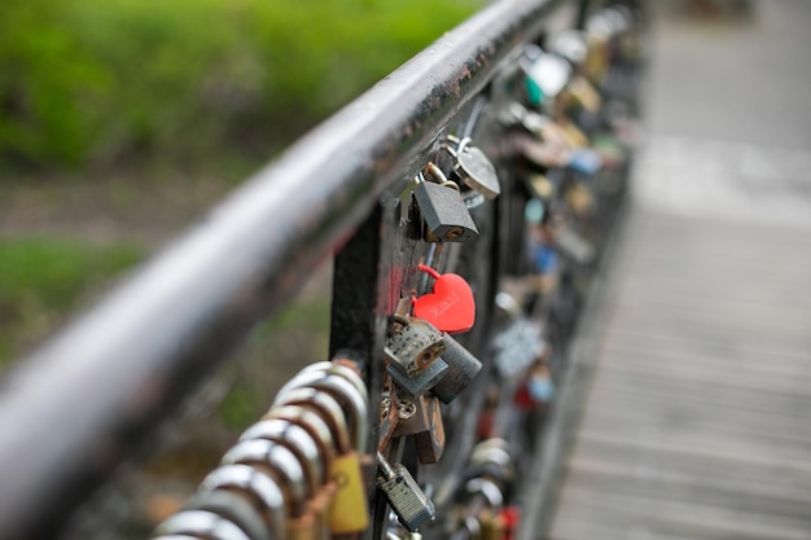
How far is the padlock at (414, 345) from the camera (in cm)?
118.2
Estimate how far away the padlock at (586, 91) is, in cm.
236.1
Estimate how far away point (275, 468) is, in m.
1.002
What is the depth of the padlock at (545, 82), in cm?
193.9
